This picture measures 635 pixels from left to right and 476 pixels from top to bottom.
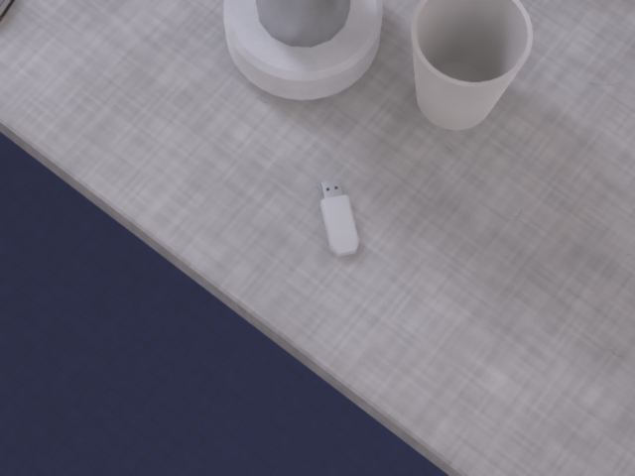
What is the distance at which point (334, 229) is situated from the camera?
73.2cm

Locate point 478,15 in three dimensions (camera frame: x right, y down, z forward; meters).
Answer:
(0.099, -0.136, 0.730)

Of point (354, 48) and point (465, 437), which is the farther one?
point (354, 48)

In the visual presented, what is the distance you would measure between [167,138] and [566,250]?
0.261 m

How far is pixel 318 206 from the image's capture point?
2.449ft

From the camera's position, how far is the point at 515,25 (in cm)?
71.1

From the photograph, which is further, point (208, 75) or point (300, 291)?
point (208, 75)

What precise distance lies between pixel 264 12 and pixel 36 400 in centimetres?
100.8

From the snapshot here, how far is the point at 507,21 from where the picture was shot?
0.718 metres

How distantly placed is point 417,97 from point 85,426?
38.28 inches

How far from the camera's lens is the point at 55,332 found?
1.636 meters

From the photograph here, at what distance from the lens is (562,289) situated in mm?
731

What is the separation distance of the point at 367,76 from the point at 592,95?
14.7cm

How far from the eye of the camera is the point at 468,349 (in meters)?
0.717

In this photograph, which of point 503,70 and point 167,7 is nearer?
point 503,70

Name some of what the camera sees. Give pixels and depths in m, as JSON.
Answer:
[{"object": "cup", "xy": [466, 56], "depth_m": 0.769}]

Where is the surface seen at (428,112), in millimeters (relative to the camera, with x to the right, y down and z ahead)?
(70, -79, 755)

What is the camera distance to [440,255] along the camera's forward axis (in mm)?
737
